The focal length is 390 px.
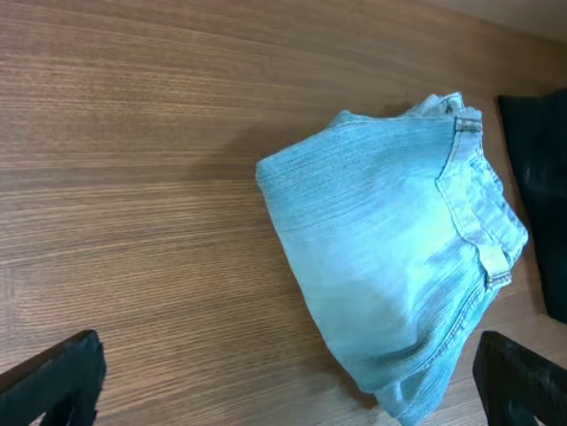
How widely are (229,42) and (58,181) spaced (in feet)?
0.620

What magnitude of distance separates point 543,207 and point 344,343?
0.378 m

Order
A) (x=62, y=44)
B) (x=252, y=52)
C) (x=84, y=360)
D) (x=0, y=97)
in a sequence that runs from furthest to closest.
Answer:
(x=252, y=52) > (x=62, y=44) > (x=0, y=97) > (x=84, y=360)

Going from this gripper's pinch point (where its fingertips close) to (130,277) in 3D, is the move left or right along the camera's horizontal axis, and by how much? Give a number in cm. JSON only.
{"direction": "left", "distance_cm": 10.9}

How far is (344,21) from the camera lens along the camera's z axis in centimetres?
41.9

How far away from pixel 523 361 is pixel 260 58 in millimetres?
340

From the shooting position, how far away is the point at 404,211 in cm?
29.2

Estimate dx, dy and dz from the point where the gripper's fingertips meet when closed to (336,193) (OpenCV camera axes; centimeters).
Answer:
(3.5, -4.7, 16.9)

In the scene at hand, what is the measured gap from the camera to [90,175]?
0.273 meters

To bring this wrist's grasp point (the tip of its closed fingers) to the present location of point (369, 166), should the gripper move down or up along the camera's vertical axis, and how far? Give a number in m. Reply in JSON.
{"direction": "up", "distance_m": 0.067}

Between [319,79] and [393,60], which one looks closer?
[319,79]

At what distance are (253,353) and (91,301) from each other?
123 millimetres

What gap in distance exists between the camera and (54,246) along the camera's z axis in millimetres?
254

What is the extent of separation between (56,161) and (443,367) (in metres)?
0.304

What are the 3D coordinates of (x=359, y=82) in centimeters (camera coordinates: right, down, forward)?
(8.2, -14.0, 41.0)

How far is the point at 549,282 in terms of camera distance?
0.469 meters

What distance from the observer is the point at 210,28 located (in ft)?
1.119

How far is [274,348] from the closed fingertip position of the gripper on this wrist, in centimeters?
22.4

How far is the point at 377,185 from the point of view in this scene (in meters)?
0.277

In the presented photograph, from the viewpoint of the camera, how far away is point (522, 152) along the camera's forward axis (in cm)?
49.9

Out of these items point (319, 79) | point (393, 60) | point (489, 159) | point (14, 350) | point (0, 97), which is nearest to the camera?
point (14, 350)

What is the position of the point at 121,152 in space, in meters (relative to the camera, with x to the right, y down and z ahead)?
(-0.120, -0.045, 0.285)

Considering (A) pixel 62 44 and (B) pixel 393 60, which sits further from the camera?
(B) pixel 393 60

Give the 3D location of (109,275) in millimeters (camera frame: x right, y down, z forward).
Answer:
(-120, 43, 265)

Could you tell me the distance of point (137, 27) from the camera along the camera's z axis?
31.1cm

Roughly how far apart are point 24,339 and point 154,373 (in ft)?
0.270

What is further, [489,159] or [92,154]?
[489,159]
